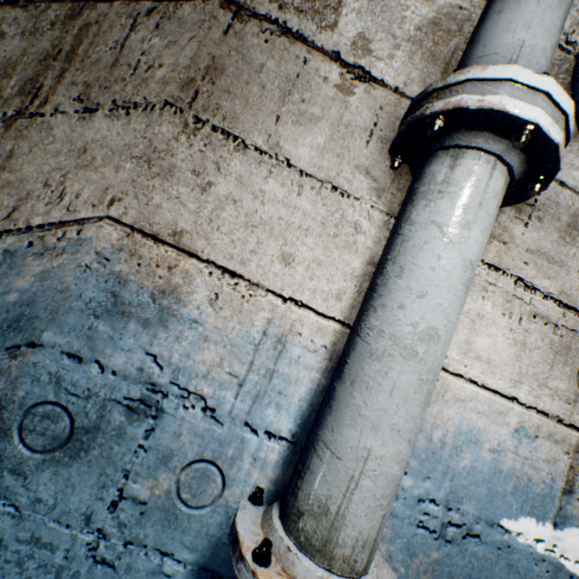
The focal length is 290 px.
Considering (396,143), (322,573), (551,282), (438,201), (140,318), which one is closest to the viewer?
(322,573)

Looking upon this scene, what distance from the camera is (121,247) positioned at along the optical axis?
721 millimetres

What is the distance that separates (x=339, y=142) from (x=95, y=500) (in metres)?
1.08

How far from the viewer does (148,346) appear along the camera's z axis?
28.1 inches

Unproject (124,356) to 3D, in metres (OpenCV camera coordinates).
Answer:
(-0.40, 0.16, 0.70)

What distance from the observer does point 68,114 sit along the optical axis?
73cm

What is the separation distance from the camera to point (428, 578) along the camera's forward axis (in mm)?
773

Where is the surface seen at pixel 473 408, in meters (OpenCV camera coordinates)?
(0.52, 0.33, 0.83)

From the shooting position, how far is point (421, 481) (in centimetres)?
79

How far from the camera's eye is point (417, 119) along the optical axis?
69cm

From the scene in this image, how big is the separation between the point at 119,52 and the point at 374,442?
110cm

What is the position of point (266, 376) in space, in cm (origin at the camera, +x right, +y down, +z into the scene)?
(-6, 22, 75)

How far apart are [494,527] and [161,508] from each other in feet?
2.91

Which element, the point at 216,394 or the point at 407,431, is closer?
the point at 407,431

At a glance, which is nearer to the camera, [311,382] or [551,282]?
[311,382]

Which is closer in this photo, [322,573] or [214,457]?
[322,573]

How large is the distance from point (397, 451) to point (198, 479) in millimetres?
471

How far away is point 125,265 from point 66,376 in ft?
0.94

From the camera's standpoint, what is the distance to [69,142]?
0.72 metres

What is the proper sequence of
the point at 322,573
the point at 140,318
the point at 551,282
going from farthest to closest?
the point at 551,282 → the point at 140,318 → the point at 322,573

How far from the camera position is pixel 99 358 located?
70 centimetres

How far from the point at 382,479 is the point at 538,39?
1.07 m

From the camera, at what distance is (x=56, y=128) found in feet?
2.36
